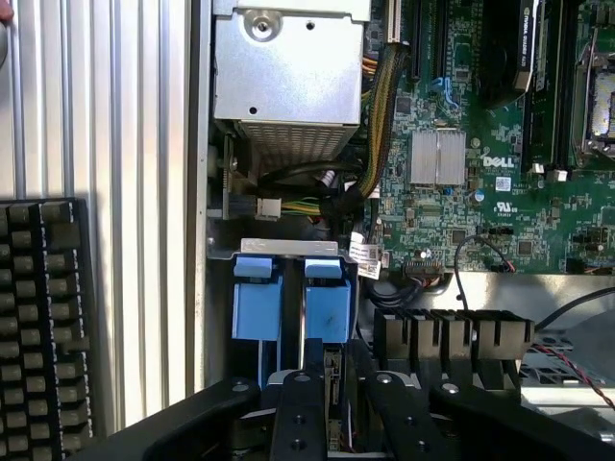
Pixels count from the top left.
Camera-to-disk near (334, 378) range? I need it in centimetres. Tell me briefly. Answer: Depth: 18.2 cm.
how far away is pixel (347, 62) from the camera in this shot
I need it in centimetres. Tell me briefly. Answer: Roughly 16.1 cm.
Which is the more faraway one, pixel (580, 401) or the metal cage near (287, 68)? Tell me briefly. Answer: Farther: pixel (580, 401)
